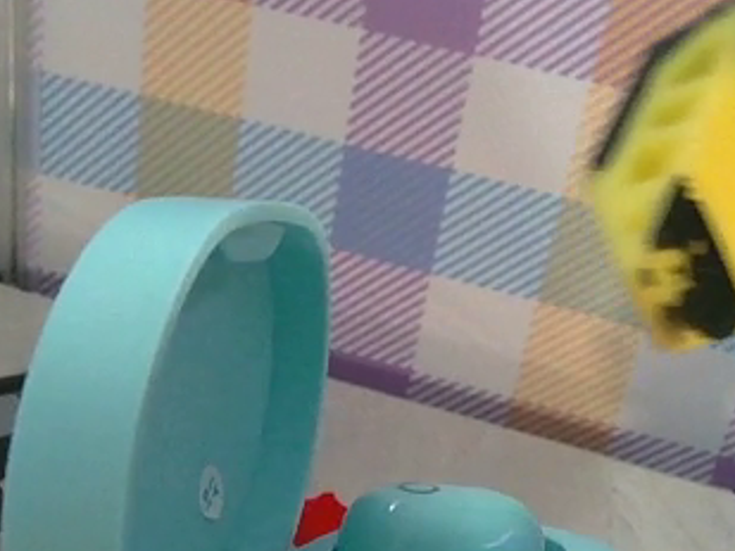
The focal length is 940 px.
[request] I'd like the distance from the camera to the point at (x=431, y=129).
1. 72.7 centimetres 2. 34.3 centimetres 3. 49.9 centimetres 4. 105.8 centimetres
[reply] 1. 72.7 centimetres
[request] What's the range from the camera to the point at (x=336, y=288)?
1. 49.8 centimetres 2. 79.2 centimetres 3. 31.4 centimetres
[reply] 2. 79.2 centimetres
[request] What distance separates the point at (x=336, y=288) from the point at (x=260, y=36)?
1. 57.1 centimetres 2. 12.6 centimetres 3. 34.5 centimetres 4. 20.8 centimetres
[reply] 4. 20.8 centimetres
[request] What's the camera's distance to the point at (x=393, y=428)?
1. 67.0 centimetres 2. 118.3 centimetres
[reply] 1. 67.0 centimetres
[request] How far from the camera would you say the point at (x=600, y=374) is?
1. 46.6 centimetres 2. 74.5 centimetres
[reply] 2. 74.5 centimetres
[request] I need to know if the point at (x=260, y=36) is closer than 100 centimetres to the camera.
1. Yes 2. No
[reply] 1. Yes
